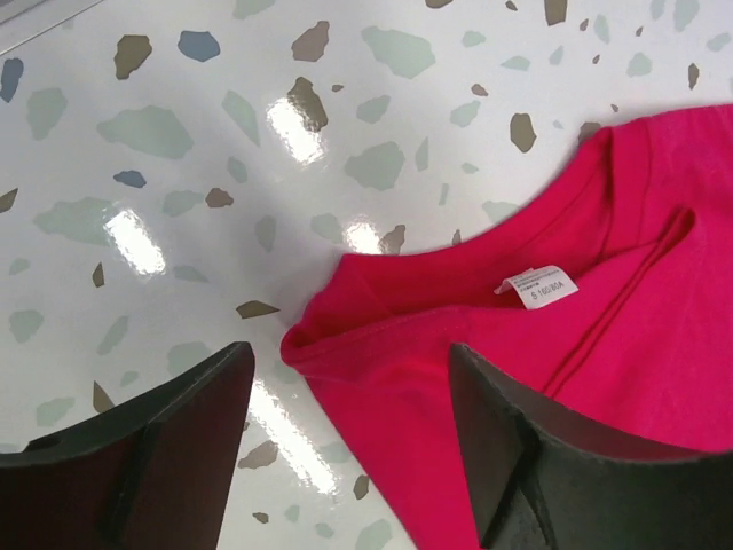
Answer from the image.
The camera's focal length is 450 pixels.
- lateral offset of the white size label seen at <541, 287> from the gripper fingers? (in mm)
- 84 millimetres right.
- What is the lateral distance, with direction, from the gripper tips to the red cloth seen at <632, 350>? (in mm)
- 153 millimetres right.
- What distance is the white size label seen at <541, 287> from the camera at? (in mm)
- About 201 millimetres.
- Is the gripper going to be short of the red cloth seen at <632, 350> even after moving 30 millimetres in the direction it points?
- Yes.
